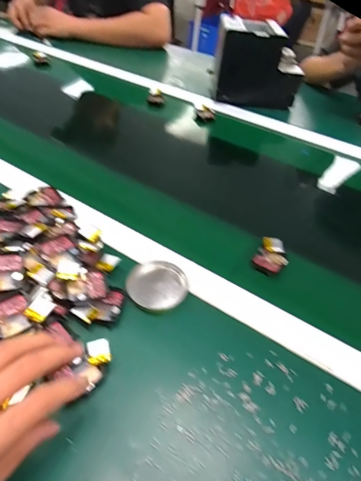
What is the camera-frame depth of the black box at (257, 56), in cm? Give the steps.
Edges: (256, 20), (256, 107)
Physical size parallel to the image plane ≈ 19.0 cm
Size in pixels = 107 - 20 = 87 px
Focal length ≈ 340 px
Distance from the camera = focal length × physical size / size in pixels = 340 × 19.0 / 87 = 74.3 cm
